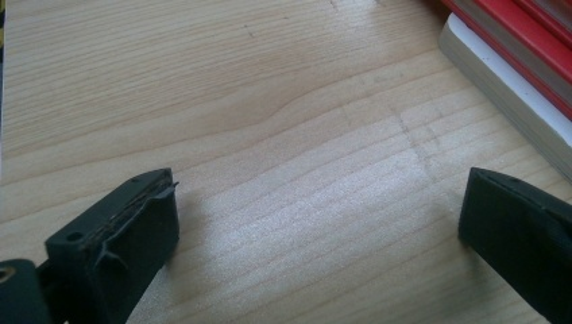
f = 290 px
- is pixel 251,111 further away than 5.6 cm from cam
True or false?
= true
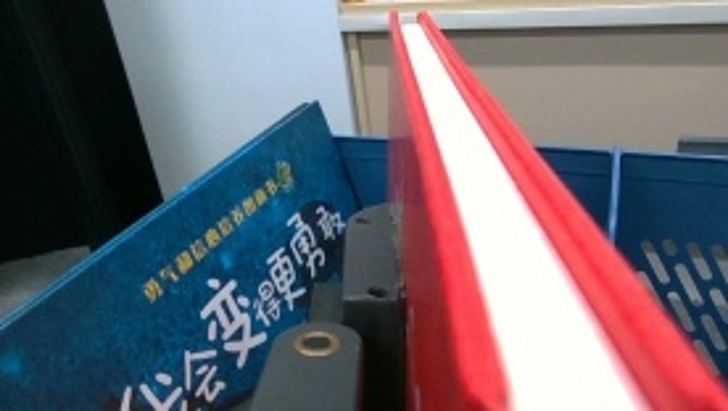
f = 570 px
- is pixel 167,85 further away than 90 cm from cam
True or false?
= true
